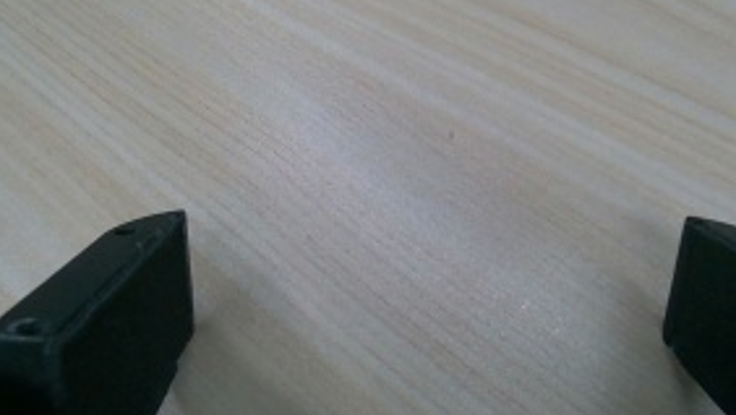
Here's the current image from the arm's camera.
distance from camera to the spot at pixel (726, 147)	119 mm
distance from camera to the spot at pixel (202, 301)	105 mm
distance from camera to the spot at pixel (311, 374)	98 mm
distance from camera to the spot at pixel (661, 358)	99 mm
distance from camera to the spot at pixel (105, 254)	72 mm
